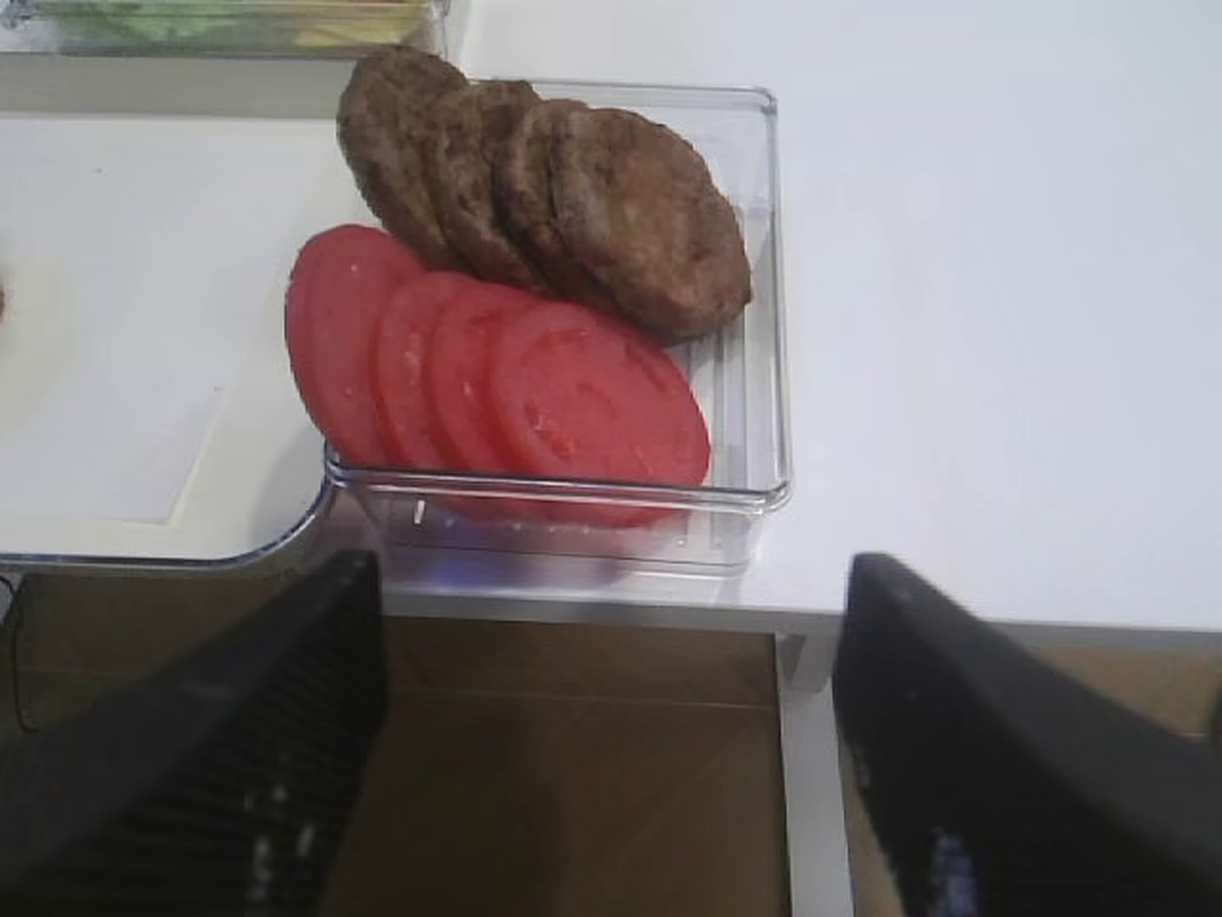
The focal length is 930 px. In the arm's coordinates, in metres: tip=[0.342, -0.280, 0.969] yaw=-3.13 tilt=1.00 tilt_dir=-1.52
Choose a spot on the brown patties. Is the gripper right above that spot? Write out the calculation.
Brown patties: pixel (562, 190)
Going straight down, the gripper lands at: (647, 859)
Error right in the image: about -0.022 m
Error up in the image: about 0.190 m
Image right, in the arm's axes = (cos(yaw), sin(yaw)) = (cos(-3.13), sin(-3.13)) = (-1.000, -0.012)
Image up, in the arm's axes = (-sin(yaw), cos(yaw)) = (0.012, -1.000)
Move = error right * image right + error up * image up = -0.022 * (-1.000, -0.012) + 0.190 * (0.012, -1.000) = (0.024, -0.190) m
New position = tip + move = (0.342, -0.280) + (0.024, -0.190) = (0.366, -0.470) m
Distance to move = sqrt(0.024^2 + (-0.190)^2) = 0.192 m
Lined up (within 0.02 m)? 0.192 >= 0.02, so no
